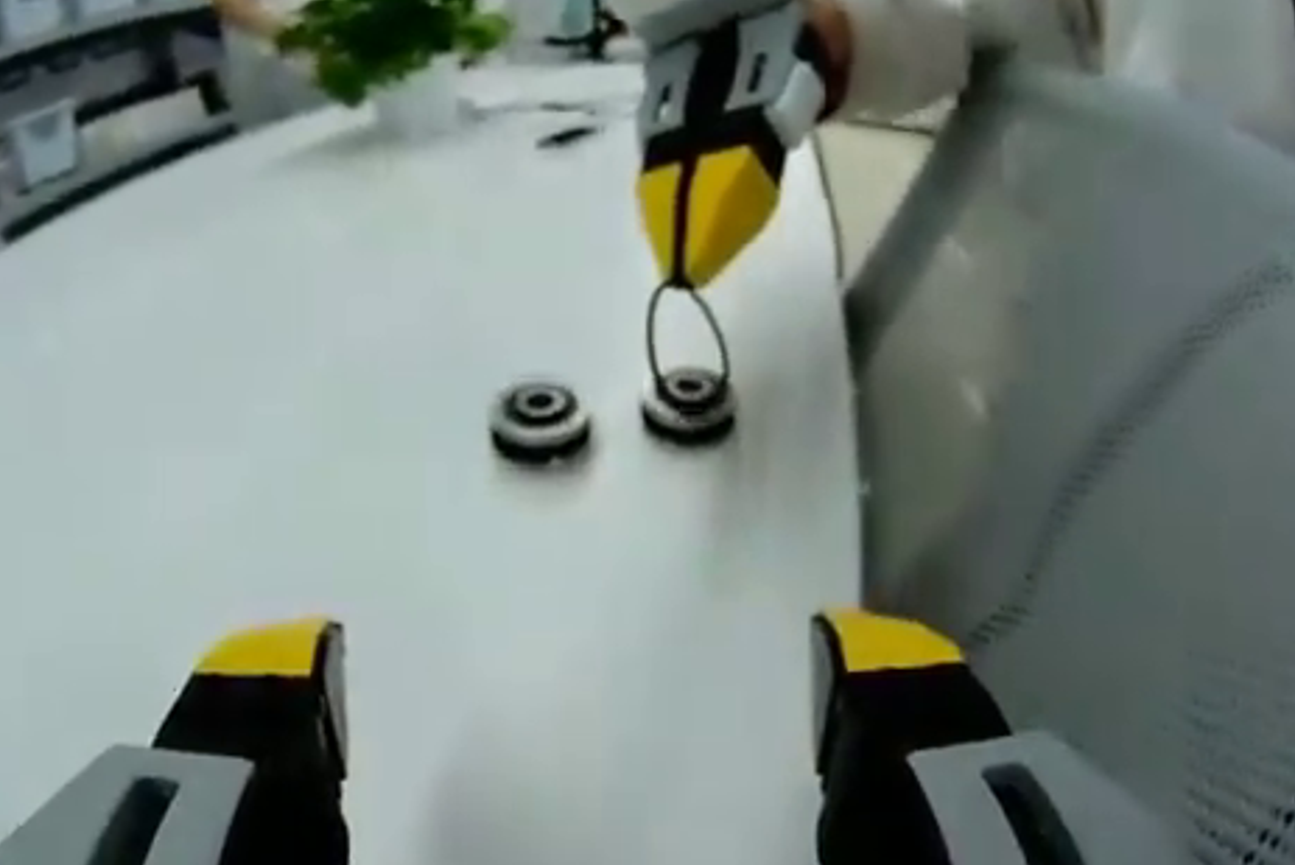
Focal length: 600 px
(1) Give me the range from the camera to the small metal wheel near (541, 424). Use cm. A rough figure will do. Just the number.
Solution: 24
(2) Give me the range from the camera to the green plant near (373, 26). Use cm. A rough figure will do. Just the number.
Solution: 75
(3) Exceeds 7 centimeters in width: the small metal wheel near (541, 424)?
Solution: no
